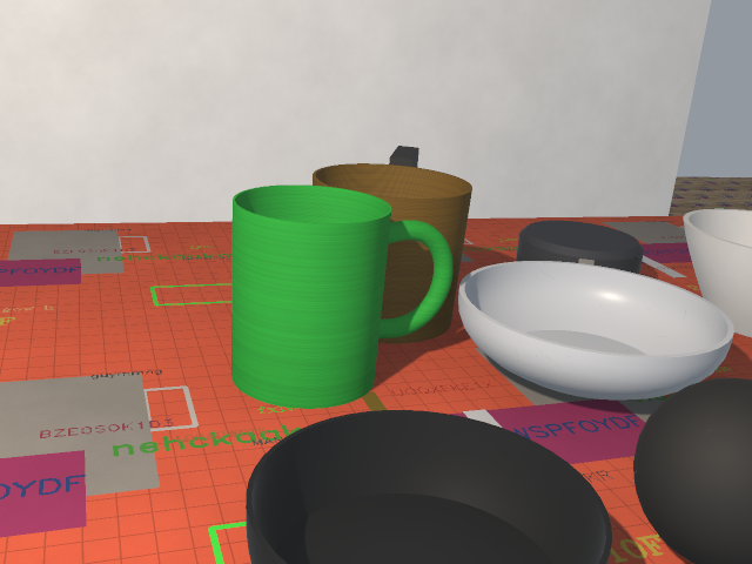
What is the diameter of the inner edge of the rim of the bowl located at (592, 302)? ~13 centimetres
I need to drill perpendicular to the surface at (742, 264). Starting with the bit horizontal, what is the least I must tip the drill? ~22 degrees
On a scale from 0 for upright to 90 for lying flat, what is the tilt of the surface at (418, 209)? ~2 degrees
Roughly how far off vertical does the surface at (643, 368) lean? ~5 degrees
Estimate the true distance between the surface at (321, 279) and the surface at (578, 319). ~19 centimetres
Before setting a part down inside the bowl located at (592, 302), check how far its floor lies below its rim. ~3 centimetres
